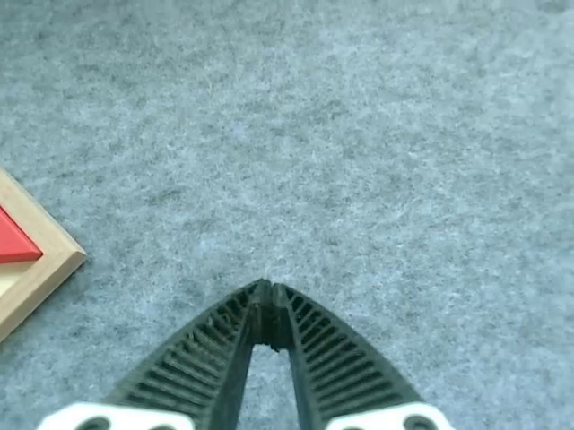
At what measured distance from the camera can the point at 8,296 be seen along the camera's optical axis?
154 mm

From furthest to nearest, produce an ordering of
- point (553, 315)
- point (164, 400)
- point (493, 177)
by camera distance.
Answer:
point (493, 177)
point (553, 315)
point (164, 400)

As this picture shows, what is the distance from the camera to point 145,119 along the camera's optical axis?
0.623ft

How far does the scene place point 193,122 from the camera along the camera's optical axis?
18.7 cm

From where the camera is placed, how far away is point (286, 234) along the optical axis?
6.45 inches

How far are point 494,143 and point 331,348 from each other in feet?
0.400

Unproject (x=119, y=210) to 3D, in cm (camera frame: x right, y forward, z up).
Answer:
(-7.6, 17.4, 0.2)

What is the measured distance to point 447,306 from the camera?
0.486ft

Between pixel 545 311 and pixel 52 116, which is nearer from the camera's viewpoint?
pixel 545 311

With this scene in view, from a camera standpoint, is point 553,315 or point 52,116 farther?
point 52,116

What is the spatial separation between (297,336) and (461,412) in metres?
0.075

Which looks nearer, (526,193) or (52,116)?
(526,193)

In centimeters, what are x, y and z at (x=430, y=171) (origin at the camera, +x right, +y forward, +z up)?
(5.5, 16.8, 1.8)

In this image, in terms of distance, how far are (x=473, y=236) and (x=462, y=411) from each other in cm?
6.3

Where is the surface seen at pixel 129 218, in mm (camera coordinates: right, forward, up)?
(-71, 172, -1)

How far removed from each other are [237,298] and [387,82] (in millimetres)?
125

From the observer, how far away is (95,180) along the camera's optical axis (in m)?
0.180

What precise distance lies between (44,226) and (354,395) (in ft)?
0.475

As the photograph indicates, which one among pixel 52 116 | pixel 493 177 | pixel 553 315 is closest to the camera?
pixel 553 315

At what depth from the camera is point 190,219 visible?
170mm

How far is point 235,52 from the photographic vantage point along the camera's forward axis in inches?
7.86

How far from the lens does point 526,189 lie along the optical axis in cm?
16.2

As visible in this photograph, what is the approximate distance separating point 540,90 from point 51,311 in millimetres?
224
